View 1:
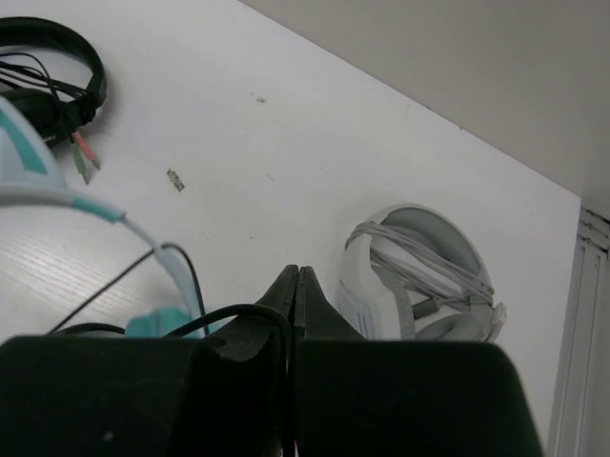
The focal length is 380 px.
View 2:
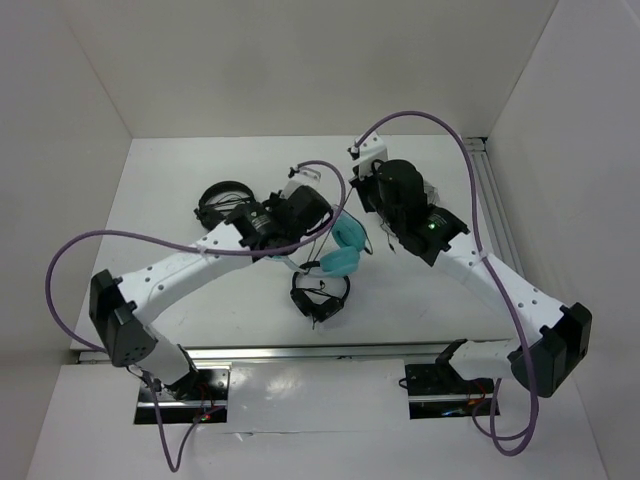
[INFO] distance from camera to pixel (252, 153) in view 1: 0.487 m
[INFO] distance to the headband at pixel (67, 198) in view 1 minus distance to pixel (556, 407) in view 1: -0.292 m
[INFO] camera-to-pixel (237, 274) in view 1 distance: 0.430 m
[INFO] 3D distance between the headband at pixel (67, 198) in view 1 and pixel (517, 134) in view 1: 0.592 m
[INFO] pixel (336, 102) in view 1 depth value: 0.551 m
